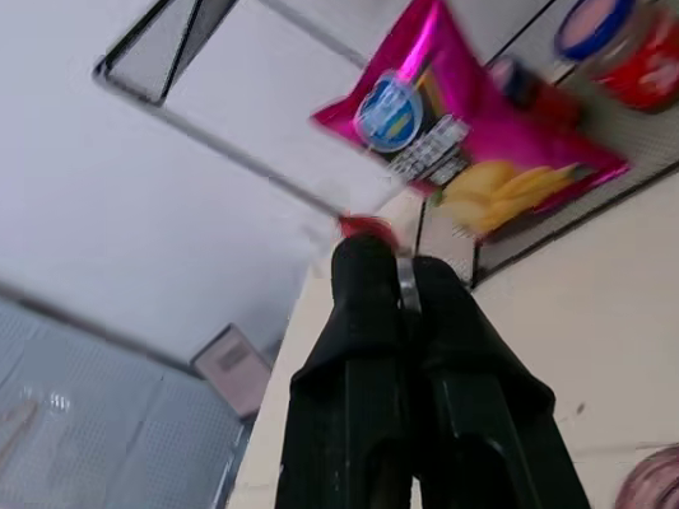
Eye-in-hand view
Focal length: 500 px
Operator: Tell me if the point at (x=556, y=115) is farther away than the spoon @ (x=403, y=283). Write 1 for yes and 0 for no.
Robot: 1
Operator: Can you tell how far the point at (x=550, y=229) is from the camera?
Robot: 0.380 m
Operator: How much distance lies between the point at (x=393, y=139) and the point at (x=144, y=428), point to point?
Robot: 1.377 m
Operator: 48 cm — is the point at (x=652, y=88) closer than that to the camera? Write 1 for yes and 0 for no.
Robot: 1
